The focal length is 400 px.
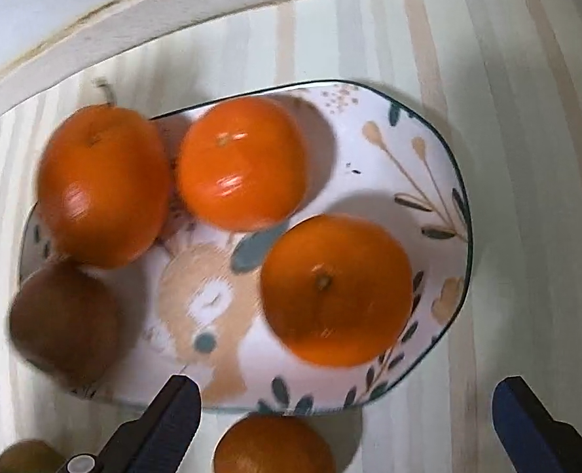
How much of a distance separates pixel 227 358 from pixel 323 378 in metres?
0.053

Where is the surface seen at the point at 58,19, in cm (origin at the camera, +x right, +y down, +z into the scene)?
(-19.2, -17.6, 25.2)

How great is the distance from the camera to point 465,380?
0.171 metres

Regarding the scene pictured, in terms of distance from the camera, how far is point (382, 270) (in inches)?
5.69

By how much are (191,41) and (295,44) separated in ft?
0.275

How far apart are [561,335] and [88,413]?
0.287 m

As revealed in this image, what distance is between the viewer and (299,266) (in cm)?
14.9

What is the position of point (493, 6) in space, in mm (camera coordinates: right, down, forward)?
(124, -153, 209)

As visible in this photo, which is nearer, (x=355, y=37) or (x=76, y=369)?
(x=76, y=369)

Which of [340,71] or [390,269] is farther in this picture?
[340,71]

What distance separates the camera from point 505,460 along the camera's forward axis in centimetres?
15.5

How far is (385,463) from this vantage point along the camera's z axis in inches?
6.80

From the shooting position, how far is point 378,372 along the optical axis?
0.531 ft

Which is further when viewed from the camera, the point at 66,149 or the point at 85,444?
the point at 85,444

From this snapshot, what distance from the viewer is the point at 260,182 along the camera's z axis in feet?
0.553

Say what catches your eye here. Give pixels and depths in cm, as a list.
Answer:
- brown-red apple [67, 320]: 16.7 cm
- patterned plate [440, 166]: 17.1 cm

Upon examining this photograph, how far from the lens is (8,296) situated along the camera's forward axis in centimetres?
27.7

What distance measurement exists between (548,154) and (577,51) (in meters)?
0.084
